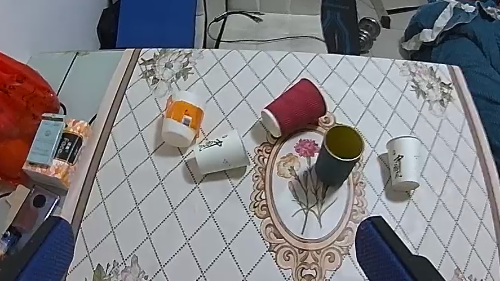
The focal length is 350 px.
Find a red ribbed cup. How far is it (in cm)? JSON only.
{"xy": [299, 107], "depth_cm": 64.9}
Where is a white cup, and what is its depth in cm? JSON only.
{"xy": [402, 150], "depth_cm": 58.1}
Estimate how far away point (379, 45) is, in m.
1.92
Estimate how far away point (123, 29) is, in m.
1.26
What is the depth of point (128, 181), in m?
0.65
